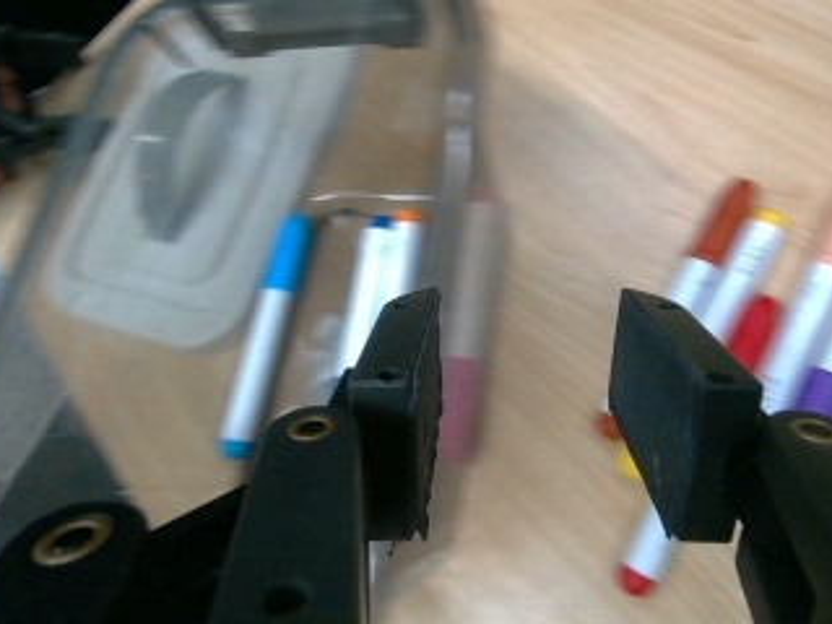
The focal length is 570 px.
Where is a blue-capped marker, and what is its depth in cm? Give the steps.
Position in the image: (261, 341)
Endpoints: (231, 455), (301, 216)
Apparent span = √((301 - 231)² + (455 - 216)²) = 249 px
Real span ≈ 13.4 cm
Distance from the camera = focal length × real span / apparent span = 570 × 13.4 / 249 = 30.7 cm
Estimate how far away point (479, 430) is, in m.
0.271
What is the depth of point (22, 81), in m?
0.423
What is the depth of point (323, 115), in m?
0.352
